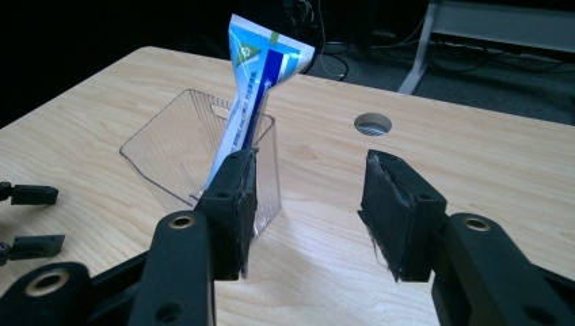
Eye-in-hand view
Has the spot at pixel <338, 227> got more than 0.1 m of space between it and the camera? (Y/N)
Y.
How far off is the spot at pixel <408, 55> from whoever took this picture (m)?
1.75
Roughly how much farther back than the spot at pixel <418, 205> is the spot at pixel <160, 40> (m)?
1.22
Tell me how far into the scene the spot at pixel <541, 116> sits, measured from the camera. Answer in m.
1.30
